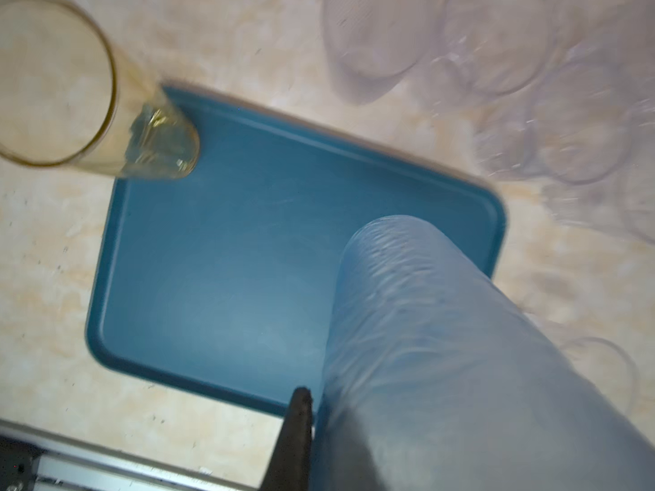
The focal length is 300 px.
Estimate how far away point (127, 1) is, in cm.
28.9
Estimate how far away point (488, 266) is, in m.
0.314
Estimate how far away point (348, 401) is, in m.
0.082
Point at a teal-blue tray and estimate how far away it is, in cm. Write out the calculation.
Location: (233, 237)
Edge pixels: (249, 409), (333, 130)
Apparent size = √((333 − 249)² + (409 − 130)²) = 291 px
Physical size ≈ 28.5 cm
Distance = focal length × physical size ÷ apparent size = 300 × 28.5 ÷ 291 = 29.4 cm
